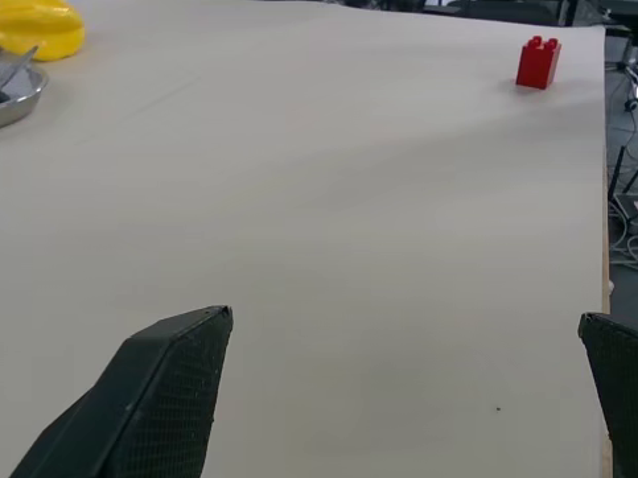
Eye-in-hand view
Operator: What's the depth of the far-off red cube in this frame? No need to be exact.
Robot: 20 in
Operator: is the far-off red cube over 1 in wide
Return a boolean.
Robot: true
